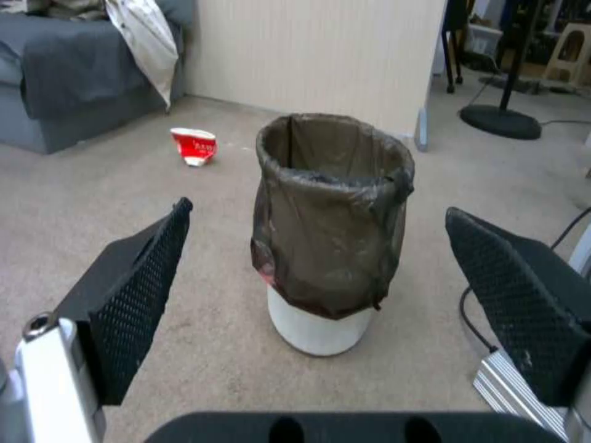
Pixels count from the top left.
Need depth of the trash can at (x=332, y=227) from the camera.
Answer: 15.3 in.
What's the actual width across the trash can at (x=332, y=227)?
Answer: 9.0 in.
